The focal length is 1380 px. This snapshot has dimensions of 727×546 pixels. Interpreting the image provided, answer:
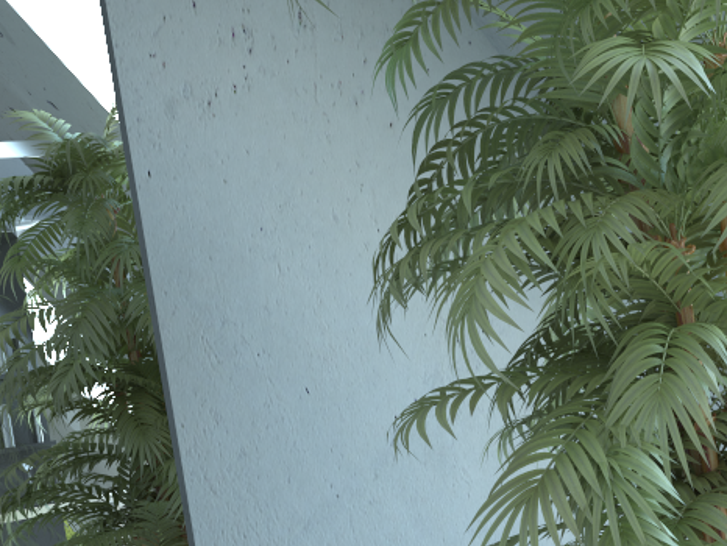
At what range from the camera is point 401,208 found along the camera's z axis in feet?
9.92

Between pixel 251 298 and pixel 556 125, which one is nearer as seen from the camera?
pixel 556 125

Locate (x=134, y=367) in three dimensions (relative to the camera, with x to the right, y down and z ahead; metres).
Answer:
(-0.43, 0.18, 2.70)

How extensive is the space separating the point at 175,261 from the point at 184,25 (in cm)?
48

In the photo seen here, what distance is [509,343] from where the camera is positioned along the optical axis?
3.11m

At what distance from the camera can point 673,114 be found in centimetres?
193

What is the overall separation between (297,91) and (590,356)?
3.57ft

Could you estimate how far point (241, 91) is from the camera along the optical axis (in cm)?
288

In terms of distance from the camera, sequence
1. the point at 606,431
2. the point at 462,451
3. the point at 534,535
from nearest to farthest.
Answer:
1. the point at 534,535
2. the point at 606,431
3. the point at 462,451

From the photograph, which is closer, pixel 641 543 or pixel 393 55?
pixel 641 543

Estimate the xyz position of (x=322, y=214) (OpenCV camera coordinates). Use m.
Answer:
(-0.08, -0.12, 2.93)

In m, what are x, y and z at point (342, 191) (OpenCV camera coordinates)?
(-0.04, -0.17, 2.96)

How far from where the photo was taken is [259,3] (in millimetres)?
2935

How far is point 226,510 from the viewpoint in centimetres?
272

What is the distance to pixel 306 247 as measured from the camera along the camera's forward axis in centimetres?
290

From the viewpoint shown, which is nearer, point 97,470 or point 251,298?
point 97,470

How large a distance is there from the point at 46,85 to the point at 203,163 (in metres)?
0.33

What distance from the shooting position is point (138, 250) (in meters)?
2.74

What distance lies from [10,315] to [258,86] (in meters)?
0.69

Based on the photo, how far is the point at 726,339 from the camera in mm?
1808

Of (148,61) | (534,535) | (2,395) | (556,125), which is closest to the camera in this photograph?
(534,535)

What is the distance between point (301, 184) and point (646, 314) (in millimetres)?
1162

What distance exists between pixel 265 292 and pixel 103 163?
1.31 feet
